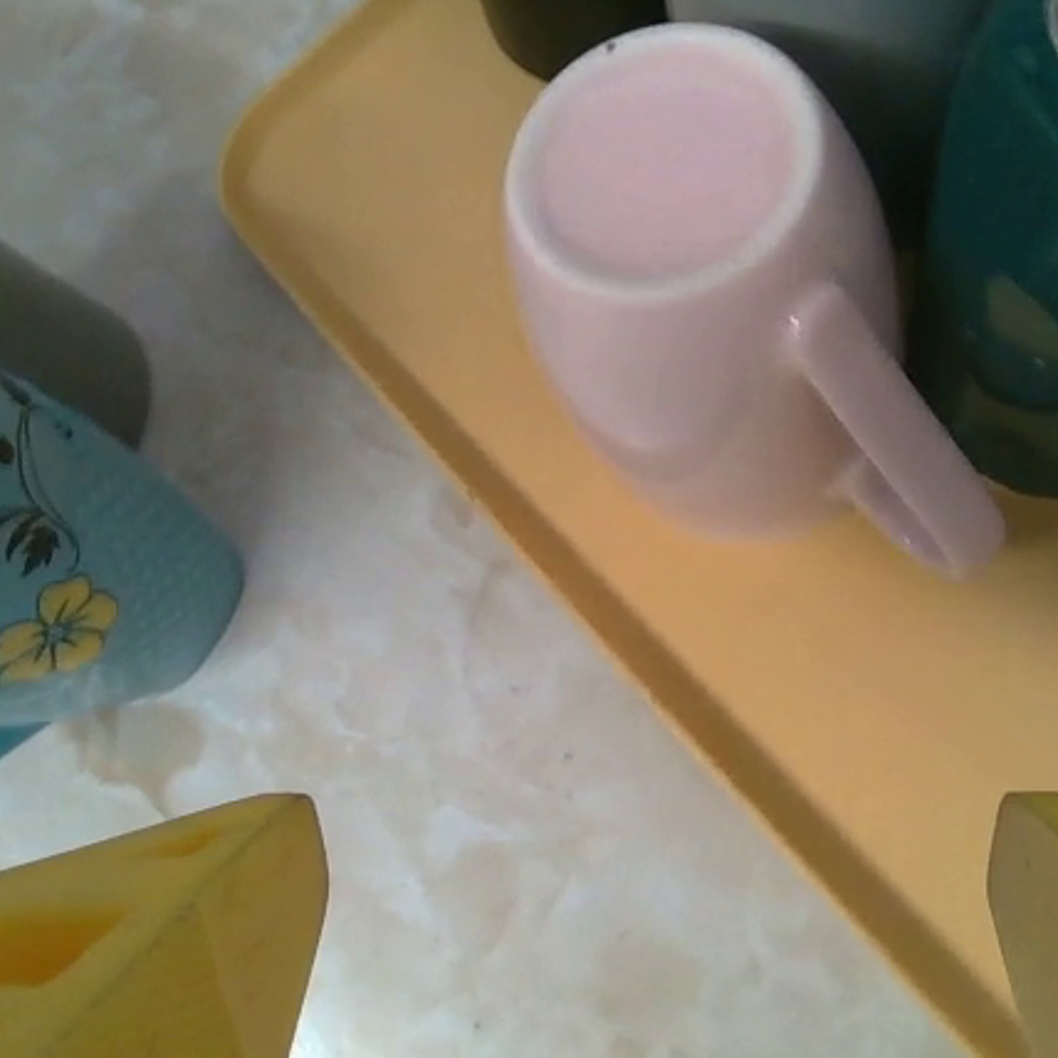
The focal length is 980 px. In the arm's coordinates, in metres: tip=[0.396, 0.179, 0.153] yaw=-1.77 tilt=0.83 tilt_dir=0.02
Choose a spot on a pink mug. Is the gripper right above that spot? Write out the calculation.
Pink mug: at (703, 268)
Spot straight below the gripper: (795, 839)
Offset right in the picture ≈ 0.000 m
Offset up in the picture ≈ 0.081 m
Picture right, in the arm's axes = (cos(yaw), sin(yaw)) = (cos(-1.77), sin(-1.77)) = (-0.198, -0.980)
Picture up, in the arm's axes = (-sin(yaw), cos(yaw)) = (0.980, -0.198)
Move = offset right × picture right + offset up × picture up = 0.000 × (-0.198, -0.980) + 0.081 × (0.980, -0.198) = (0.079, -0.016) m
Goal = tip + move = (0.396, 0.179) + (0.079, -0.016) = (0.475, 0.163) m
Distance to move = √(0.079² + (-0.016)²) = 0.081 m
Lined up (within 0.02 m)? 0.081 ≥ 0.02, so no
